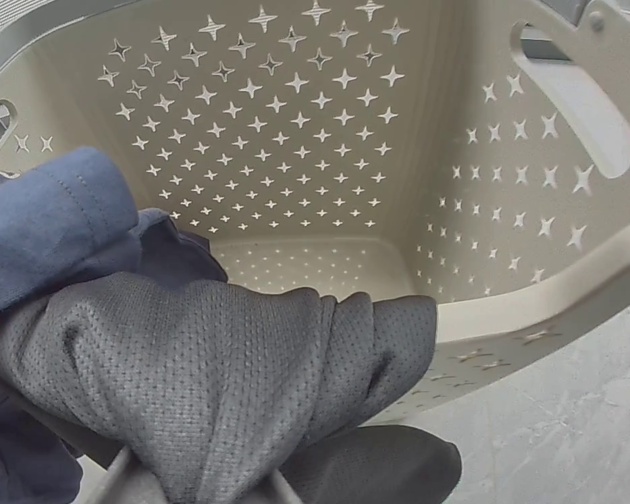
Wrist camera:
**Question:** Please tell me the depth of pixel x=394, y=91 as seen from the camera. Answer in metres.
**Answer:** It's about 0.293 m away.

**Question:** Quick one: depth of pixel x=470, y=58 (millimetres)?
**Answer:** Depth: 241 mm.

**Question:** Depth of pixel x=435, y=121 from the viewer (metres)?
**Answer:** Somewhere near 0.301 m.

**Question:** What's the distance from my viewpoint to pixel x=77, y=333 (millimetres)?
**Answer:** I'd say 72 mm.

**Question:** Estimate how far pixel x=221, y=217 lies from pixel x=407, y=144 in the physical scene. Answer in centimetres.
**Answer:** They're about 22.9 cm apart.

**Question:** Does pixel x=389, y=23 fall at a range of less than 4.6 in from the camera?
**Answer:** No

